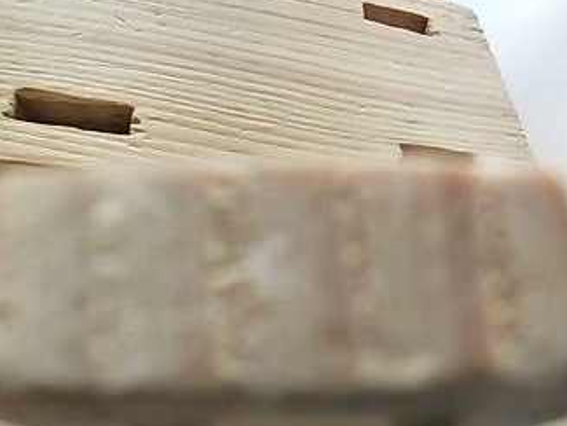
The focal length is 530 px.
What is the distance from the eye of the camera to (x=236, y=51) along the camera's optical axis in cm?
21.5

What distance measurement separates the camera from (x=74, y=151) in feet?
0.550

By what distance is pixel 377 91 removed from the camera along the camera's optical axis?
224mm

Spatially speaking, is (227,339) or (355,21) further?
(355,21)

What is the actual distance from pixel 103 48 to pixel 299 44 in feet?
0.246

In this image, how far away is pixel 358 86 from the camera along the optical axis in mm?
222

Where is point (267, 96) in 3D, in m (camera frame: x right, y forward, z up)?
(-0.005, 0.205, 0.042)

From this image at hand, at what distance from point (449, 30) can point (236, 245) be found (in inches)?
9.84

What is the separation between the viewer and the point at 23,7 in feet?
0.649

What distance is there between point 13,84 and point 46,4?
0.132 ft

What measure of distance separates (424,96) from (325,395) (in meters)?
0.206

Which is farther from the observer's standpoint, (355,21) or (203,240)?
(355,21)

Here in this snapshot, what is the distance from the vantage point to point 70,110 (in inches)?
7.14

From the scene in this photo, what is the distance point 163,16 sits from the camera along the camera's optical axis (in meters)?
0.215

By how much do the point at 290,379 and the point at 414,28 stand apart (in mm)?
256

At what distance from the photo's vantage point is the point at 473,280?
0.045 metres

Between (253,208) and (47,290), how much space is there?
0.72 inches

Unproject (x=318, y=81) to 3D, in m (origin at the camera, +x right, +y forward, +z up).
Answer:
(0.014, 0.218, 0.050)

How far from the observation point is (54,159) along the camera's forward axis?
164 millimetres

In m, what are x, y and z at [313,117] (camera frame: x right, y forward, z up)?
(0.011, 0.205, 0.034)
